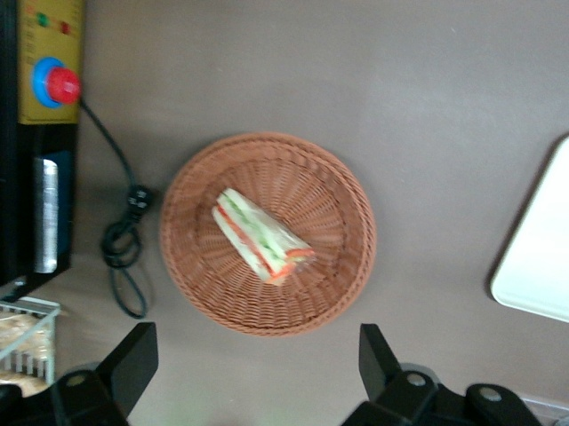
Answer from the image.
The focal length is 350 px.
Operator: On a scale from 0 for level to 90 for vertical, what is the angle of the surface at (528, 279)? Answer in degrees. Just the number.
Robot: 1
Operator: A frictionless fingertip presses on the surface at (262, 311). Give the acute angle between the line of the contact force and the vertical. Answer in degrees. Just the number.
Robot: 54
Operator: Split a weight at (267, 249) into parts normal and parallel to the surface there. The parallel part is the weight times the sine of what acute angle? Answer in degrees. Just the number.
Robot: 43
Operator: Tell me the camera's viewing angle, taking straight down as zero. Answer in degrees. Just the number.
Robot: 15
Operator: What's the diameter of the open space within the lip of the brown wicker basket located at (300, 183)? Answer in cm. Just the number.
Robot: 28
